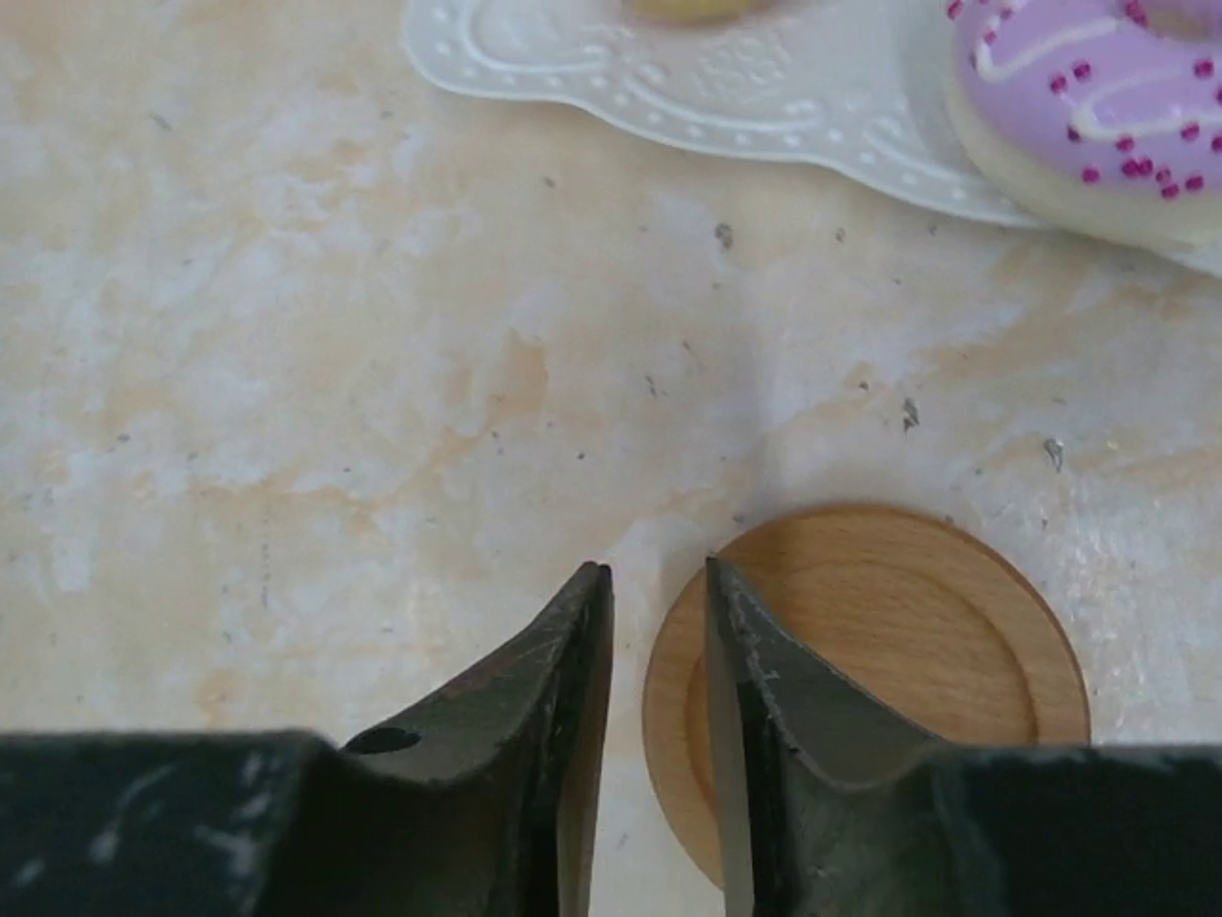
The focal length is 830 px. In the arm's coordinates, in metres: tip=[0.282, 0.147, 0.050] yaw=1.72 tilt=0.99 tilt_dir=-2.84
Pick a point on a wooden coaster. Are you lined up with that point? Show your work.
Wooden coaster: at (890, 591)
Going straight down, the gripper lands at: (697, 573)
Error right in the image ≈ 0.042 m
Error up in the image ≈ -0.003 m
Image right, in the arm's axes = (cos(yaw), sin(yaw)) = (cos(1.72), sin(1.72)) = (-0.149, 0.989)
Image up, in the arm's axes = (-sin(yaw), cos(yaw)) = (-0.989, -0.149)
Move = error right * image right + error up * image up = 0.042 * (-0.149, 0.989) + (-0.003) * (-0.989, -0.149) = (-0.003, 0.042) m
Target = tip + move = (0.282, 0.147) + (-0.003, 0.042) = (0.279, 0.189) m
Distance to move = sqrt((-0.003)^2 + 0.042^2) = 0.042 m
Lined up (within 0.02 m)? 0.042 >= 0.02, so no
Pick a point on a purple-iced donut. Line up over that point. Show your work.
Purple-iced donut: at (1171, 115)
Going straight down, the gripper lands at: (697, 573)
Error right in the image ≈ 0.083 m
Error up in the image ≈ 0.068 m
Image right, in the arm's axes = (cos(yaw), sin(yaw)) = (cos(1.72), sin(1.72)) = (-0.149, 0.989)
Image up, in the arm's axes = (-sin(yaw), cos(yaw)) = (-0.989, -0.149)
Move = error right * image right + error up * image up = 0.083 * (-0.149, 0.989) + 0.068 * (-0.989, -0.149) = (-0.080, 0.072) m
Target = tip + move = (0.282, 0.147) + (-0.080, 0.072) = (0.202, 0.219) m
Distance to move = sqrt((-0.080)^2 + 0.072^2) = 0.108 m
Lined up already (within 0.02 m)? 0.108 >= 0.02, so no
